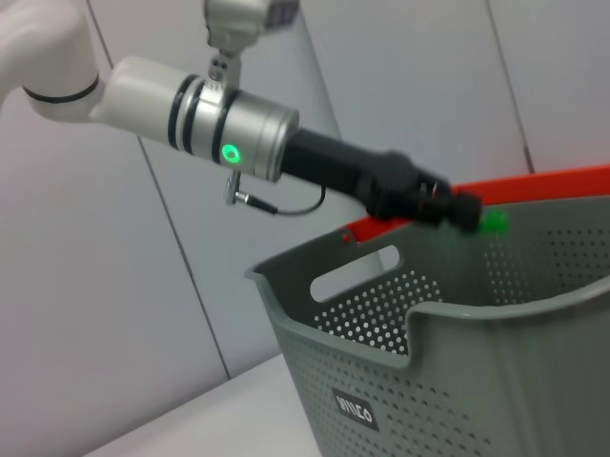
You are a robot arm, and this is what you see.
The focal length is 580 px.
What is the depth separation between the spot at (35, 442) and the spot at (275, 186), the farther of the two in millimetres?
Answer: 124 mm
am i right that the spot at (152, 156) is further from camera than the spot at (550, 99)
Reply YES or NO.
Answer: YES
Checking: how far is the spot at (214, 421) from my camera right now in millimetres?
Answer: 728 mm
How far away from the viewer does the spot at (381, 434) sit in millimetres?
Answer: 378 mm
Could you estimate how far the spot at (46, 408) is from the camera in millimetres?
Answer: 773 mm
